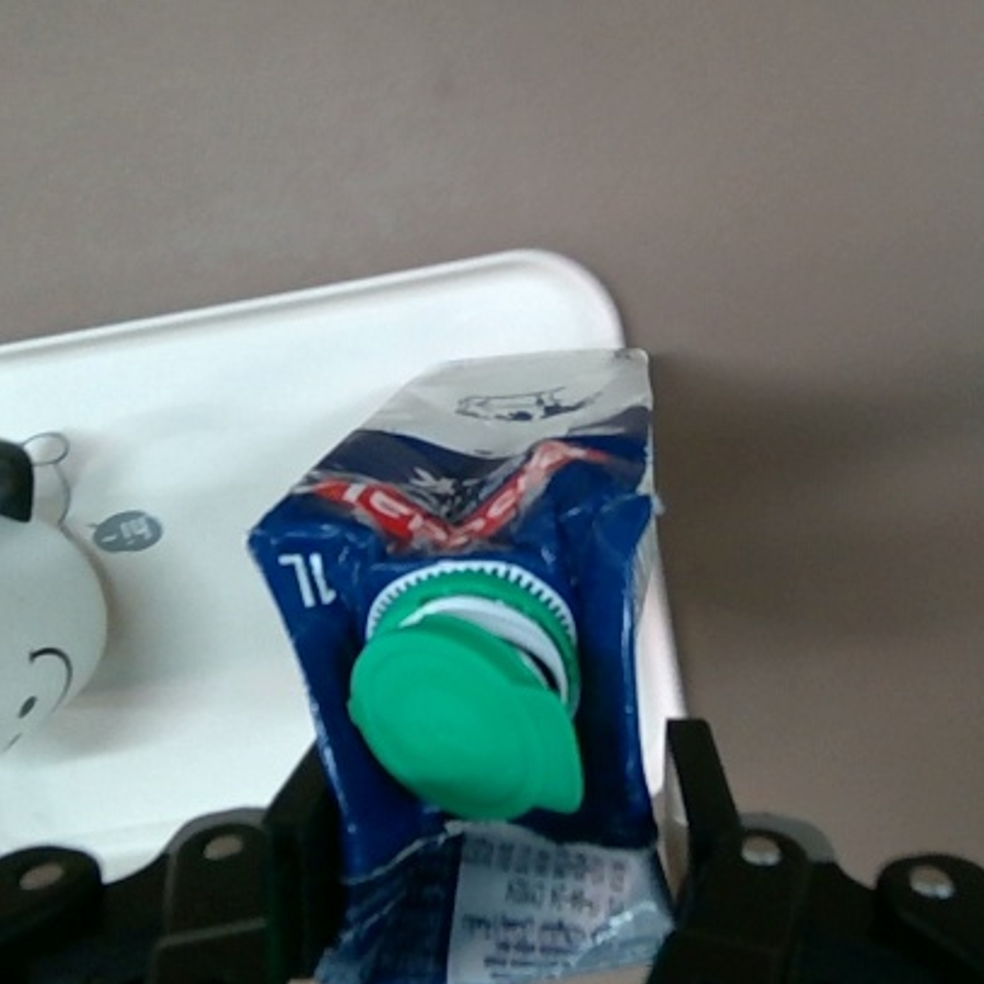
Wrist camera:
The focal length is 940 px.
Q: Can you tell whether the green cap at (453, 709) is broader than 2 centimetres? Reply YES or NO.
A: YES
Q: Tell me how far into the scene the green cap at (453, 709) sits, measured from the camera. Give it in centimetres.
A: 12.4 centimetres
